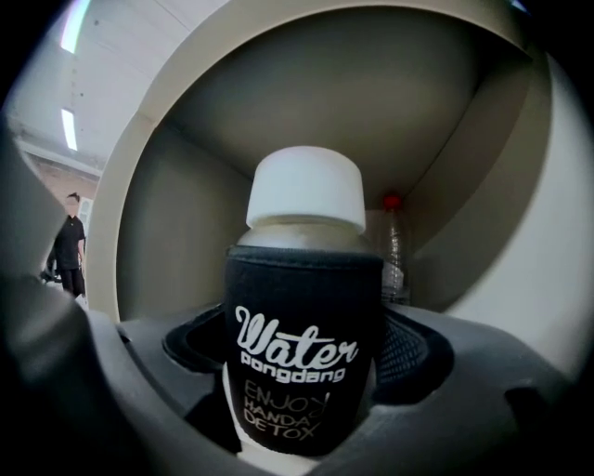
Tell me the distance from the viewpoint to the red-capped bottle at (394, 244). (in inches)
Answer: 9.4 in
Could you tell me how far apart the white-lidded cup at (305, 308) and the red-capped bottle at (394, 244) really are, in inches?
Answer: 10.1 in
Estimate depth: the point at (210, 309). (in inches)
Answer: 3.8 in
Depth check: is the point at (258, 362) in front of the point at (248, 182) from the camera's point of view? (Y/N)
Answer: Y
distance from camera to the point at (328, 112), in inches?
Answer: 3.7 in
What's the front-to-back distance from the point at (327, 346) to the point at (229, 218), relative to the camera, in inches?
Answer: 4.1 in
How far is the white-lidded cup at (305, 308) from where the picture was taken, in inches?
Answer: 2.5 in
